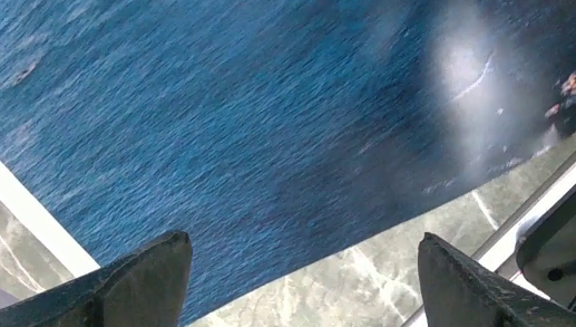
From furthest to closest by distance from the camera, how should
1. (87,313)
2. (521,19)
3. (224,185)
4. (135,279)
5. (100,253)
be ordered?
1. (100,253)
2. (224,185)
3. (521,19)
4. (135,279)
5. (87,313)

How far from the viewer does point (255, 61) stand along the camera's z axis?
186 mm

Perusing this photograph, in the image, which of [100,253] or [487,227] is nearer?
[487,227]

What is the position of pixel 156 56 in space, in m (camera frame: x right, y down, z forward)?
(-0.051, -0.041, 0.192)

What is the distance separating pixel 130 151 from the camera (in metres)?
0.210

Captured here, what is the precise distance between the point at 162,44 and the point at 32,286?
5.80 inches

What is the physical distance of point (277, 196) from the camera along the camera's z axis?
20.8 cm

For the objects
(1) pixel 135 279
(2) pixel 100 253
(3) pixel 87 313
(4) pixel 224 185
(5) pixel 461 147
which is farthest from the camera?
(2) pixel 100 253

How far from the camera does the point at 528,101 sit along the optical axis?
0.575 ft

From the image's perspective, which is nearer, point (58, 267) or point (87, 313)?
point (87, 313)

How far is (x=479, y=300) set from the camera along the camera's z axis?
0.089 m

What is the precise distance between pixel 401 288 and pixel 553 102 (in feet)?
0.336

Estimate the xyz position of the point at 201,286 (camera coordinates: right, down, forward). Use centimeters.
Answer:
(-4.1, 5.9, 23.3)

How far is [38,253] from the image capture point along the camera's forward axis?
241 millimetres

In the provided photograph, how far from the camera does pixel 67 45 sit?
195 mm

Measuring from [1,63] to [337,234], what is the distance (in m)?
0.155

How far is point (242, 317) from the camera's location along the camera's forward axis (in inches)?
9.34

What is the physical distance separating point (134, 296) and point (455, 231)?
142 millimetres

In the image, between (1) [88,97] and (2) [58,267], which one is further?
(2) [58,267]

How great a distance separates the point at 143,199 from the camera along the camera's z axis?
218mm

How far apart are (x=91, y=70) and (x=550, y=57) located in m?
0.176

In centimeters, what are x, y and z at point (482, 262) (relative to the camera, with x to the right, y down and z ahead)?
(8.5, 4.3, 20.4)

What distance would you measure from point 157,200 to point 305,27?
100 millimetres
